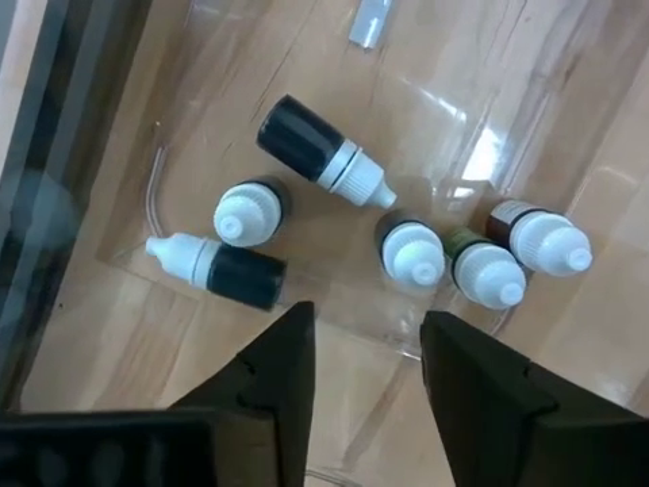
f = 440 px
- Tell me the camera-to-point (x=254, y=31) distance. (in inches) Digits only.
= 5.9
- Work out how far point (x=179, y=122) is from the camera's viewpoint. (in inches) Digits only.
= 6.2
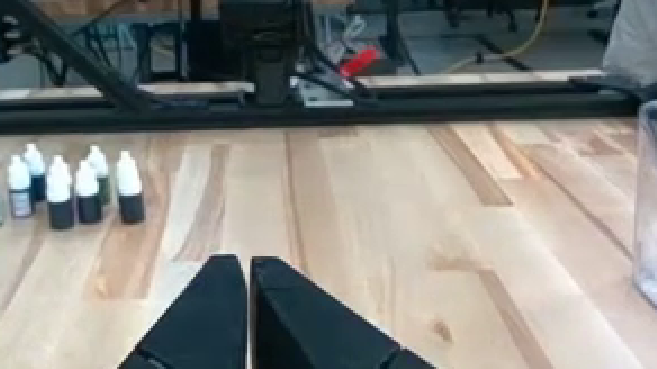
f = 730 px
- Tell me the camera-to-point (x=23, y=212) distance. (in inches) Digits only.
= 21.6
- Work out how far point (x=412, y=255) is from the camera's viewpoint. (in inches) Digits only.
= 20.1
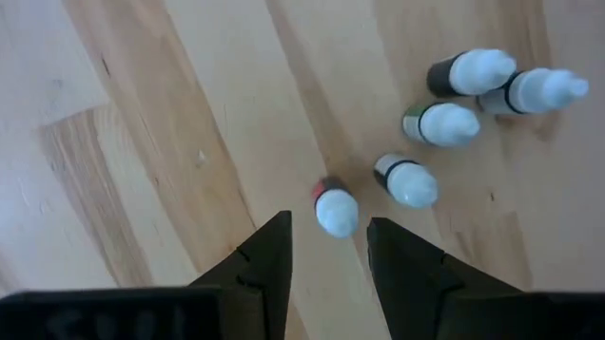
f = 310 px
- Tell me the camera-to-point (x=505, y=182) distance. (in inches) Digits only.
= 6.4
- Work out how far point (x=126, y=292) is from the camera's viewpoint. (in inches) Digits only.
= 1.4
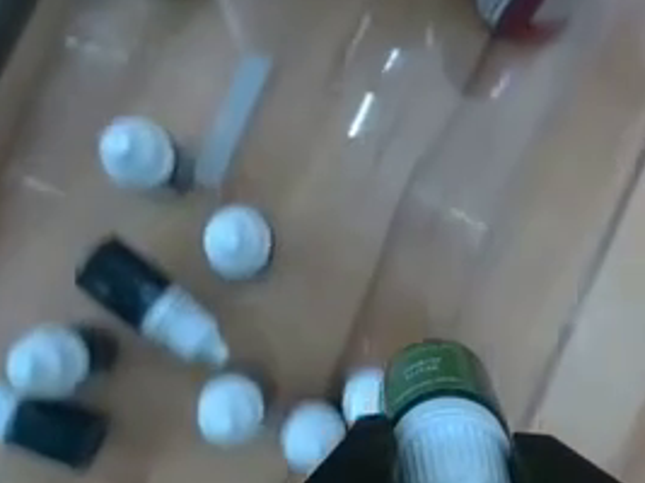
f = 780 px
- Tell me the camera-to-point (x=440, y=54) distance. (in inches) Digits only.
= 9.8
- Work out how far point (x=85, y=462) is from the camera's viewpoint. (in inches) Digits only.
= 9.1
